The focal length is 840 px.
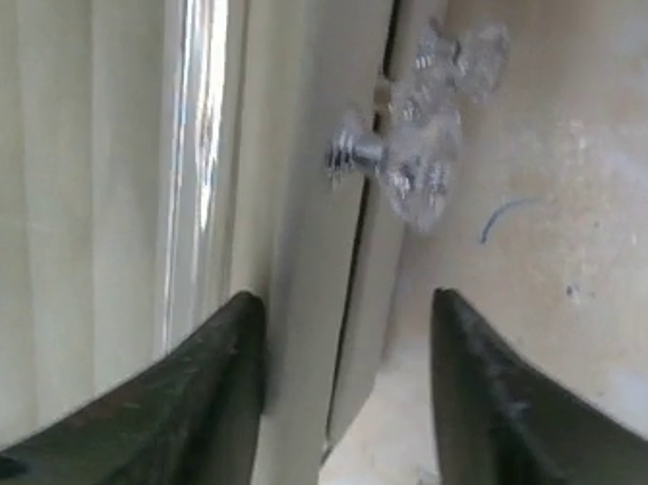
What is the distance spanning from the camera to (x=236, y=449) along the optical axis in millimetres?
118

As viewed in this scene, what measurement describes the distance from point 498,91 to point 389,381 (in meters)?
0.101

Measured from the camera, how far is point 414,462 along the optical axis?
0.273 metres

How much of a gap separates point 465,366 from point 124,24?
0.370 feet

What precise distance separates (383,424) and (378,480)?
2.4 cm

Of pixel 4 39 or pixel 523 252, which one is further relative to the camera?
pixel 523 252

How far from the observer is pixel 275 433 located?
5.97 inches

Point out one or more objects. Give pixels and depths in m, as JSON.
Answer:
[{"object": "side wall", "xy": [358, 12], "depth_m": 0.125}]

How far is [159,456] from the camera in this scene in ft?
0.261

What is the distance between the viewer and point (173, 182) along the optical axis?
0.196 m

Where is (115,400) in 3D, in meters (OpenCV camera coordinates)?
(-0.023, 0.018, 0.096)

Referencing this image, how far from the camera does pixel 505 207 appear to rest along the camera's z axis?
0.725 feet

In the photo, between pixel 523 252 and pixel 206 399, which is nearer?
pixel 206 399

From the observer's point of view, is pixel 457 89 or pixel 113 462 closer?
pixel 113 462

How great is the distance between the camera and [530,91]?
20.4 cm

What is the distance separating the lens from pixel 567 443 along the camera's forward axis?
82 millimetres

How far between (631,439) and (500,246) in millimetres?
145

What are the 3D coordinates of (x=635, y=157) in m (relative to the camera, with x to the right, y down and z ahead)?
(0.077, -0.021, 0.201)
